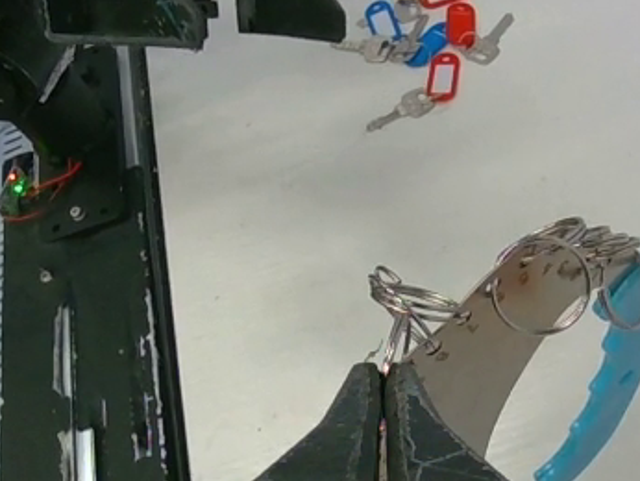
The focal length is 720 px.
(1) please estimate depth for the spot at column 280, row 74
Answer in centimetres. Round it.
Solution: 60 centimetres
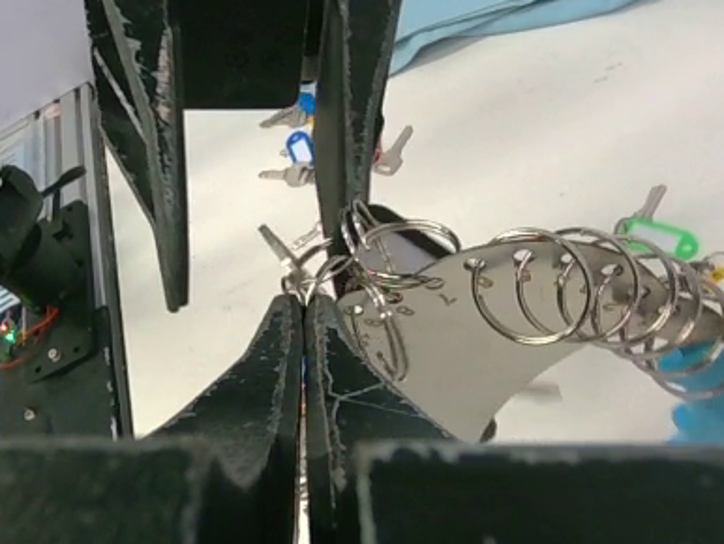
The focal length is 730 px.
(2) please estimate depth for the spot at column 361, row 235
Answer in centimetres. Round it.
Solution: 17 centimetres
